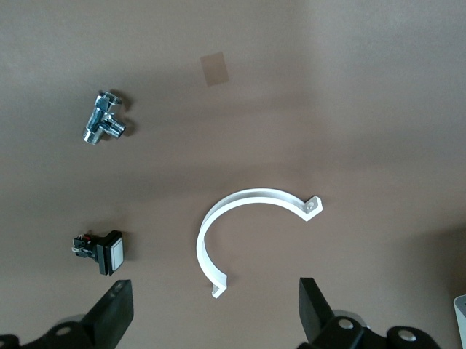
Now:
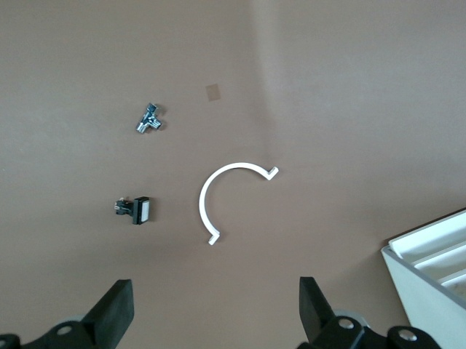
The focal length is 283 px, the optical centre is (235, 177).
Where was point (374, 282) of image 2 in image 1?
[434, 336]
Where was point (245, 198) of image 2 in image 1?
[265, 237]
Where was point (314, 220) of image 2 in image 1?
[366, 267]
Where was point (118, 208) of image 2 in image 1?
[77, 250]
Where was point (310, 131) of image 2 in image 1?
[385, 142]
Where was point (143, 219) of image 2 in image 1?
[115, 267]
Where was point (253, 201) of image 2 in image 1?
[278, 241]
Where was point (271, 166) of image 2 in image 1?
[311, 195]
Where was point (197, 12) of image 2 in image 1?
out of view
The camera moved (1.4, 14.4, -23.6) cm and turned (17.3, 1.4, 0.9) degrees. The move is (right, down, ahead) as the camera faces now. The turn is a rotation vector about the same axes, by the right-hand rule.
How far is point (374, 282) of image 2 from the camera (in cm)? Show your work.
Same point in image 1: (434, 336)
Lens distortion: small
Without the rotation = (434, 336) rotated by (-17.3, -1.4, -0.9) degrees = (478, 467)
Parallax in y = 467 − 282 = 185 px
Pixels from centre = 467 − 177 = 290 px
Depth = (focal length × move down − pixels from centre × move ahead) / parallax = (283 × 14.4 − 290 × (-23.6)) / 185 = (4075.2 − (-6844)) / 185 = 10919.2 / 185 = 59.0 cm
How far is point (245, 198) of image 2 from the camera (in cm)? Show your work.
Same point in image 1: (265, 237)
Lens distortion: small
Without the rotation = (265, 237) rotated by (-17.3, -1.4, -0.9) degrees = (263, 335)
Parallax in y = 335 − 198 = 137 px
Pixels from centre = 335 − 177 = 158 px
Depth = (focal length × move down − pixels from centre × move ahead) / parallax = (283 × 14.4 − 158 × (-23.6)) / 137 = (4075.2 − (-3728.8)) / 137 = 7804 / 137 = 57.0 cm
